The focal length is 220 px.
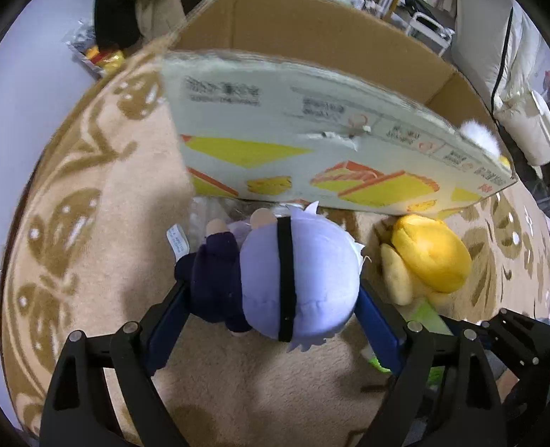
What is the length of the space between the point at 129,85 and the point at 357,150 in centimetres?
29.8

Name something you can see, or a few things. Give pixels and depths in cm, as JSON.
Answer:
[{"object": "lavender-haired plush doll", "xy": [297, 277], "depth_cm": 8.9}, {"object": "rug", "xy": [98, 239], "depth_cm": 13.1}]

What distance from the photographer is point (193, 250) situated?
141 mm

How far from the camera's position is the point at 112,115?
0.587 ft

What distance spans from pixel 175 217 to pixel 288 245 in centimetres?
9.5

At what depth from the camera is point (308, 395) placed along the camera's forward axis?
4.79 inches

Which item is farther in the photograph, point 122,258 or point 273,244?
point 122,258

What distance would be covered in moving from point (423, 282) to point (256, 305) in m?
0.12

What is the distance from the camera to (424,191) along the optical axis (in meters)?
0.12

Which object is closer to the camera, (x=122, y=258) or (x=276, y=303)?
(x=276, y=303)

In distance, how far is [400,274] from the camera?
12.8cm

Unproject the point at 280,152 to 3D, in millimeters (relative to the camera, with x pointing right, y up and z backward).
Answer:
(2, 33, -97)

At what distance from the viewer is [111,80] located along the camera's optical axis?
0.715 ft

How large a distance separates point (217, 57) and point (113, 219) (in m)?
0.15

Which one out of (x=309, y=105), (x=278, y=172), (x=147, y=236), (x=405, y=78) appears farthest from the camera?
(x=405, y=78)

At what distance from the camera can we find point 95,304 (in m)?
0.11

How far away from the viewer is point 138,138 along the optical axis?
0.17 meters

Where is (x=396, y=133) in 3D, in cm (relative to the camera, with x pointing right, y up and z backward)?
(5.1, 3.7, -7.6)
